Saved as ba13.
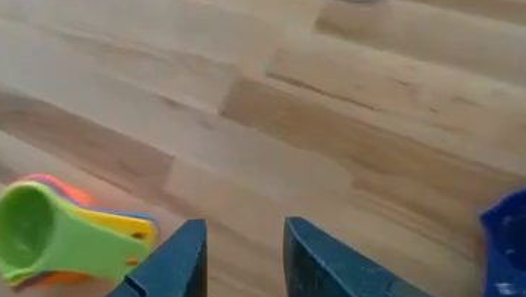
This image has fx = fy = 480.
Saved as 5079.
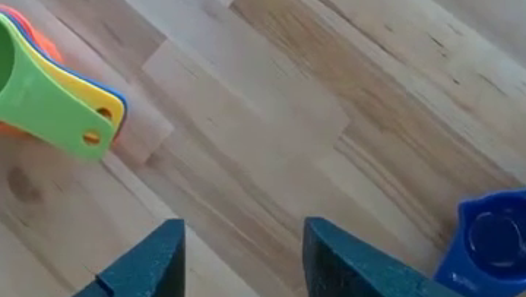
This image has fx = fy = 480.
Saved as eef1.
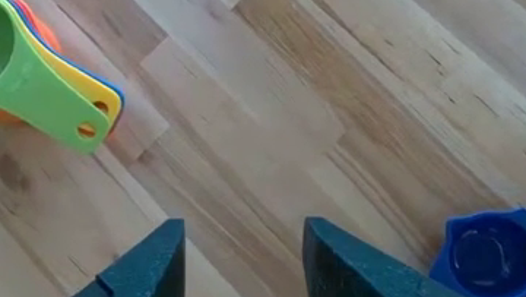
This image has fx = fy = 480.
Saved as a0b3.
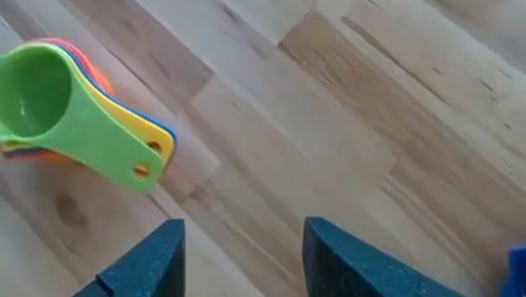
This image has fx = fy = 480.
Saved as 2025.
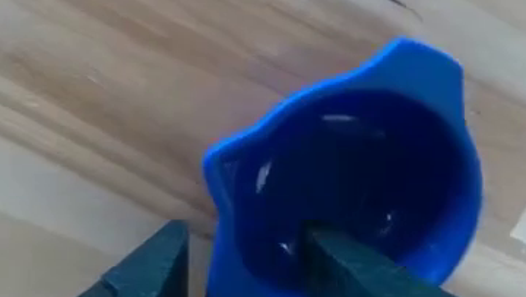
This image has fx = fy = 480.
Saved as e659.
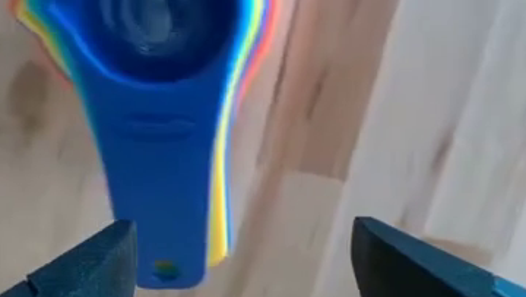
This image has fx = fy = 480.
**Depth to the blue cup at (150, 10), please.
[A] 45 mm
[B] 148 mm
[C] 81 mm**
[B] 148 mm

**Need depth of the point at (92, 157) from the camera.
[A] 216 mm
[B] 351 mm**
[A] 216 mm

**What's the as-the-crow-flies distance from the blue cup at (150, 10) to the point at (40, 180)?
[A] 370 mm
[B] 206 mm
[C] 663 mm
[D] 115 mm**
[D] 115 mm

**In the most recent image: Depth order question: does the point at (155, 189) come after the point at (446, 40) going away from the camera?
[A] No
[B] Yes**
[A] No

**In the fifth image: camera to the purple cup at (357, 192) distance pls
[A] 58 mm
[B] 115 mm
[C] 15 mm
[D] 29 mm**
[B] 115 mm

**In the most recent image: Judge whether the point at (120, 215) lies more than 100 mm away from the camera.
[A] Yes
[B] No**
[A] Yes

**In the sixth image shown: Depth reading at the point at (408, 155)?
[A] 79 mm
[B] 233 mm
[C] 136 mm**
[B] 233 mm

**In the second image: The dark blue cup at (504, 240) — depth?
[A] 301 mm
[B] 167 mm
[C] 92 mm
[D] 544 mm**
[A] 301 mm

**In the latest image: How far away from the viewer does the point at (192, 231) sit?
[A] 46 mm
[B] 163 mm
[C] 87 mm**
[B] 163 mm

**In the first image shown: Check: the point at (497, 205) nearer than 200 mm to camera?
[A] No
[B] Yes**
[A] No

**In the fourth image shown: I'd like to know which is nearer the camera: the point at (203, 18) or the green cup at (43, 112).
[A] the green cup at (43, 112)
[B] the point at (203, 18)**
[A] the green cup at (43, 112)

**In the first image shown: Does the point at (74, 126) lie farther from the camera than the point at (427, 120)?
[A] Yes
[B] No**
[A] Yes

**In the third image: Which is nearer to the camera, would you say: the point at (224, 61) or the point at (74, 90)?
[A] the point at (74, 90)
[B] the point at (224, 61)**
[A] the point at (74, 90)

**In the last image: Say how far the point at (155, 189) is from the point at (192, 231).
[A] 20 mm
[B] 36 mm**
[A] 20 mm

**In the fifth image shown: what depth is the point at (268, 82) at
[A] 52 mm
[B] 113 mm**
[B] 113 mm

